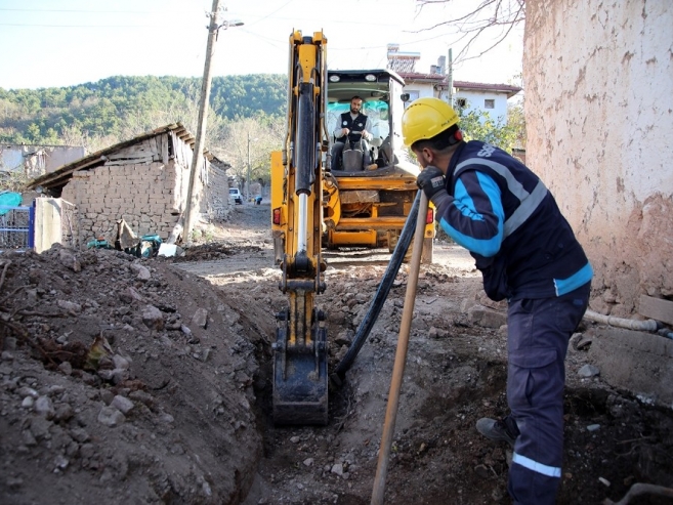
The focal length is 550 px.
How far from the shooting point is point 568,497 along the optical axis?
255cm

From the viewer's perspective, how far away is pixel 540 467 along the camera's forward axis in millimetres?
2203

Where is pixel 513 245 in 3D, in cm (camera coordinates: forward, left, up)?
(239, -77, 3)

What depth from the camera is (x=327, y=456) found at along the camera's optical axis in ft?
10.5

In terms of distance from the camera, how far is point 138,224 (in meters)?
14.6

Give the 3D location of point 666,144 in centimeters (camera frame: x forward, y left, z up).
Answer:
(306, -183, 60)

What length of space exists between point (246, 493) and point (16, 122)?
64351mm

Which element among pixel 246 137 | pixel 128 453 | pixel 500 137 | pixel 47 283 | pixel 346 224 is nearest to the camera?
pixel 128 453

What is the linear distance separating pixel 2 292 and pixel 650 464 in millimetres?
3335

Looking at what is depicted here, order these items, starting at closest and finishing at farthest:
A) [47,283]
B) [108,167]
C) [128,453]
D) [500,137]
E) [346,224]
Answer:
[128,453] → [47,283] → [346,224] → [108,167] → [500,137]

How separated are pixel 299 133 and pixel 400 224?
15.4 ft

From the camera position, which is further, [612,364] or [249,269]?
[249,269]

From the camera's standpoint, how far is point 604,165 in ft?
12.1

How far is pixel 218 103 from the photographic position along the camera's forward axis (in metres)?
73.9

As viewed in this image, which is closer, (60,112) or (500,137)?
(500,137)

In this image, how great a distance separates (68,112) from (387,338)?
2639 inches

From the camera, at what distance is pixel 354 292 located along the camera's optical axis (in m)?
5.96

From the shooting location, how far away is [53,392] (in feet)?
7.28

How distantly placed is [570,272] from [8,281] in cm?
286

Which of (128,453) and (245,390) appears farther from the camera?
(245,390)

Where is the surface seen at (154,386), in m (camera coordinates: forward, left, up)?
(2.88, 0.96, -0.71)

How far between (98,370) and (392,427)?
1.46 m

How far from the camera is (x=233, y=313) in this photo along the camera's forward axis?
4164mm
